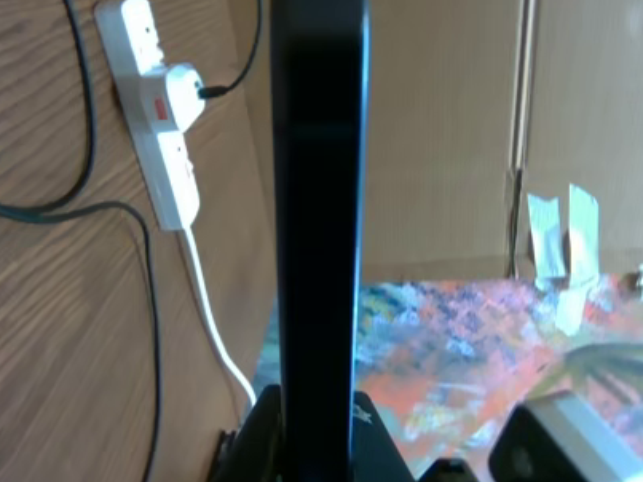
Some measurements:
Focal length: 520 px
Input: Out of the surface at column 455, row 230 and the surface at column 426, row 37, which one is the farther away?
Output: Farther: the surface at column 455, row 230
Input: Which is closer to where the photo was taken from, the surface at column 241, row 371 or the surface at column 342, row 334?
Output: The surface at column 342, row 334 is nearer.
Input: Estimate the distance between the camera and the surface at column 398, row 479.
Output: About 62 mm.
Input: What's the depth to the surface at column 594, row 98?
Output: Looks like 792 mm.
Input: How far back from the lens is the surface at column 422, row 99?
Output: It's 819 mm away.
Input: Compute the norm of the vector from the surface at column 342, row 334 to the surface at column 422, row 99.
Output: Around 807 mm, point to point.
